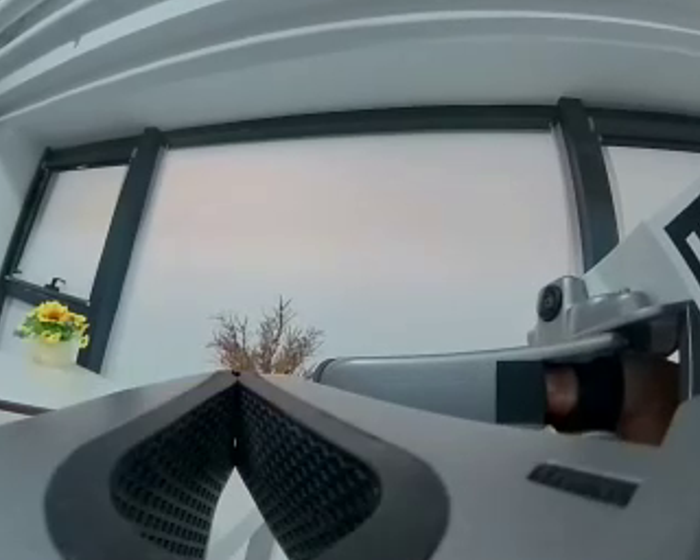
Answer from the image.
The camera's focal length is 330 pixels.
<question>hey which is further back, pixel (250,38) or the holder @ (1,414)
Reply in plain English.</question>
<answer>That's pixel (250,38).</answer>
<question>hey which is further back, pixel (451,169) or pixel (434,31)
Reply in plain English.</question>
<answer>That's pixel (451,169).</answer>
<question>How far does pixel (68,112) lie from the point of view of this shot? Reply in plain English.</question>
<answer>About 1046 mm.</answer>
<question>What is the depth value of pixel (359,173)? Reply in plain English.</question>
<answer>It's about 1139 mm away.</answer>
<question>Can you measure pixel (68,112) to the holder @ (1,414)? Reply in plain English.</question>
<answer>Roughly 1591 mm.</answer>
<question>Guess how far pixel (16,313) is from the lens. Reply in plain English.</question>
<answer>Somewhere near 1216 mm.</answer>
